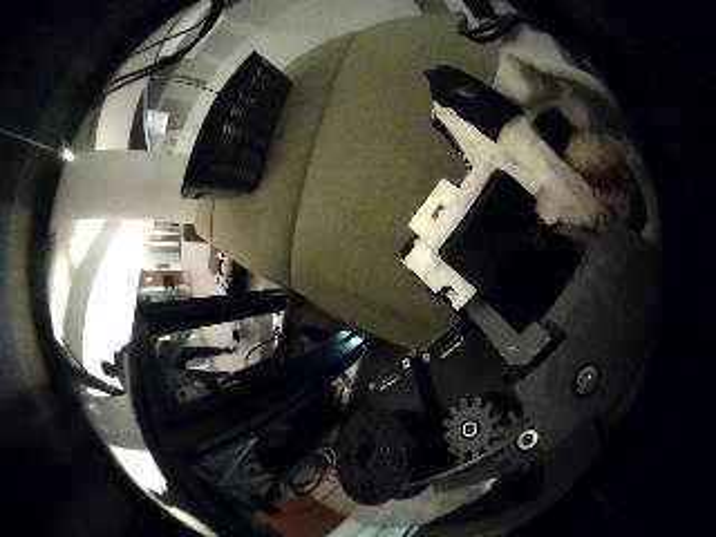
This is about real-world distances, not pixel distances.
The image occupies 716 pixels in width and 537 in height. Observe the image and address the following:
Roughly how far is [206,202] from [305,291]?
79.2 cm

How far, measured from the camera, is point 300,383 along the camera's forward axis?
183 millimetres

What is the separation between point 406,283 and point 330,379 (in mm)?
192

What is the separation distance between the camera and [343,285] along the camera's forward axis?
8.51 inches

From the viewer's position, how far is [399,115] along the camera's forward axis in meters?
0.166

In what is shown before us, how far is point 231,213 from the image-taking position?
40.5cm

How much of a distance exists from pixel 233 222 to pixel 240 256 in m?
0.105

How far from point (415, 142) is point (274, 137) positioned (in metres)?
0.319

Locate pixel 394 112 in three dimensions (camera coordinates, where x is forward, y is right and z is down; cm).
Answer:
(16.8, 4.9, -19.4)

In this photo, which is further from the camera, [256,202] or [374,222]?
[256,202]

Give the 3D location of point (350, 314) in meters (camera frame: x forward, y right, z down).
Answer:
(0.216, -0.008, 0.066)

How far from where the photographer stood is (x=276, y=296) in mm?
414

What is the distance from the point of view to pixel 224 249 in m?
0.450

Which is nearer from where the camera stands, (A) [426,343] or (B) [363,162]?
(A) [426,343]

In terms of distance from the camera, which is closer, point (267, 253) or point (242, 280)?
point (267, 253)

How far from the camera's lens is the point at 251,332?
132.2 cm

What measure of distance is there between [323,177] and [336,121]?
3.89 inches

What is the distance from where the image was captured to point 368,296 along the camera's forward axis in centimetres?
19.8

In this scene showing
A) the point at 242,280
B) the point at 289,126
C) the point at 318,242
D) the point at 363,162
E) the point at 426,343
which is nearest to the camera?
the point at 426,343

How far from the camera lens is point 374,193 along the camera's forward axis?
18.8 centimetres

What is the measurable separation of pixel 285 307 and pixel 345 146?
0.408 metres

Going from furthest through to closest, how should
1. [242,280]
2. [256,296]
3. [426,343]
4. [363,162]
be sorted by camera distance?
[242,280] > [256,296] > [363,162] > [426,343]

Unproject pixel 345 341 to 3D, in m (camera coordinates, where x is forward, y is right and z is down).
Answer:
(0.304, -0.021, 0.147)
